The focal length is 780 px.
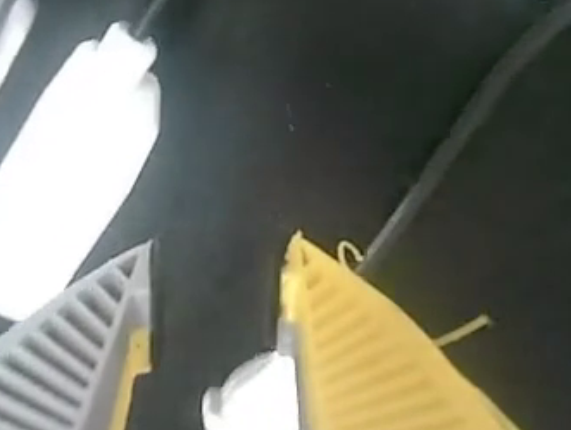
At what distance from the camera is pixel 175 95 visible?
15.7 centimetres

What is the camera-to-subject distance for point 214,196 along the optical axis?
0.552 ft

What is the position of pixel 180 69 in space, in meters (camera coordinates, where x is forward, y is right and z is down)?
(0.154, -0.021, -0.029)

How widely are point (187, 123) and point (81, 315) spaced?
6.0 cm

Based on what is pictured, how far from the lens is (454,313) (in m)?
0.187

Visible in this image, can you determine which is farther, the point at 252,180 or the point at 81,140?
the point at 252,180

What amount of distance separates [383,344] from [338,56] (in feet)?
0.220

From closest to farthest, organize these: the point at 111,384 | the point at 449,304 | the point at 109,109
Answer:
1. the point at 111,384
2. the point at 109,109
3. the point at 449,304

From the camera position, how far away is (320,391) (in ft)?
0.332

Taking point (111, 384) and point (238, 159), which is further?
point (238, 159)

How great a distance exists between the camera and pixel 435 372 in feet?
0.341

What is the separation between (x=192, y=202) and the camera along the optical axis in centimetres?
16.9

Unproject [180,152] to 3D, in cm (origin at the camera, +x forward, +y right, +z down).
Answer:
(16.3, -2.2, -1.3)

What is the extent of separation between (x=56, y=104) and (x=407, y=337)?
0.227ft

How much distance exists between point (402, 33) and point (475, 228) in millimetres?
48

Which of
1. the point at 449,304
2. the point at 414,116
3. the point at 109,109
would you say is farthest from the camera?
the point at 449,304

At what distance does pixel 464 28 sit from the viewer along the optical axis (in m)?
0.154

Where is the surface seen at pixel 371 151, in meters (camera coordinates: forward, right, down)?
(0.166, 0.018, -0.013)

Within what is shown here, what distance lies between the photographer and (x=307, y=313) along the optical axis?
0.386 feet

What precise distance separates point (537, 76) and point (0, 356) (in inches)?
4.55

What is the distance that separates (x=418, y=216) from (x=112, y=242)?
0.067 m

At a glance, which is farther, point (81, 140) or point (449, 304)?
point (449, 304)

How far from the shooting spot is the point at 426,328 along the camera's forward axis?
18.8 cm
